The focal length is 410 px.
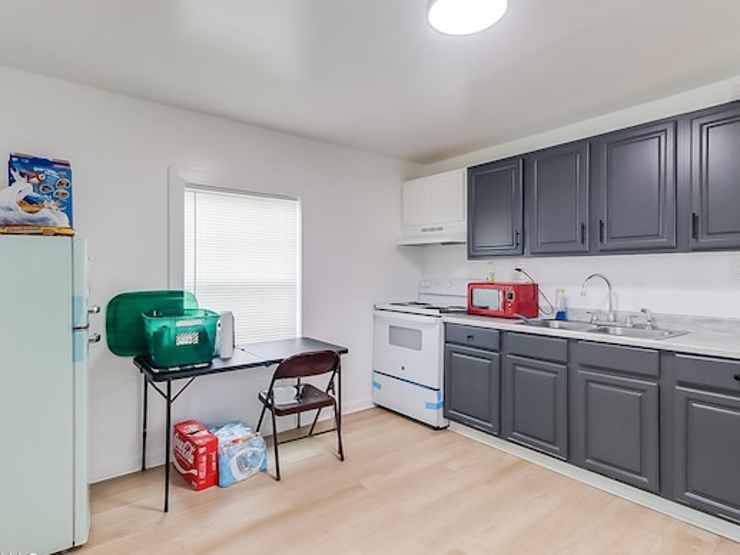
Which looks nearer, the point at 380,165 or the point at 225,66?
the point at 225,66

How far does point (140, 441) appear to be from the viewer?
2717mm

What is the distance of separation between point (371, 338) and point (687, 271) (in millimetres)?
2493

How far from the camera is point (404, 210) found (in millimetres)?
4196

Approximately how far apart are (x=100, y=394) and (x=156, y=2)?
2.22 metres

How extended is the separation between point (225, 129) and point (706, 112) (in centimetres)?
307

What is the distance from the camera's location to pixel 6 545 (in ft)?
5.80

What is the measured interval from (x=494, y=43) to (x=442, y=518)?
8.11 ft

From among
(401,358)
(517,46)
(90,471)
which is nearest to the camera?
(517,46)

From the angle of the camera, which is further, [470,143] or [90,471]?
[470,143]

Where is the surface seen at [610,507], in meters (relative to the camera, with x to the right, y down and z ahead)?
(1.36, 1.30, 2.31)

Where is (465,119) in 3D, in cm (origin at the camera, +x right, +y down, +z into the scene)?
(73, -120, 314)

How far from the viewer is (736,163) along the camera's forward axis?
2218 millimetres

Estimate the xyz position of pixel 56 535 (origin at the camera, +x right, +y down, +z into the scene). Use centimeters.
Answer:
(-143, 118, 187)

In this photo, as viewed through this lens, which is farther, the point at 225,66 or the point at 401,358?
the point at 401,358

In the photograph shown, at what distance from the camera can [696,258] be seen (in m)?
2.60

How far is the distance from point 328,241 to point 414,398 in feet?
5.13

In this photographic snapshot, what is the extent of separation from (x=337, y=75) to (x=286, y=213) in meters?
1.32

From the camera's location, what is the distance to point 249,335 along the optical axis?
10.8 ft

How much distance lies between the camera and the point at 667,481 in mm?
2189

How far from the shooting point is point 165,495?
2.33m

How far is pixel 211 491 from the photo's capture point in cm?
246

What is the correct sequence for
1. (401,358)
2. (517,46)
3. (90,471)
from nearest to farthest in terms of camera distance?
(517,46), (90,471), (401,358)
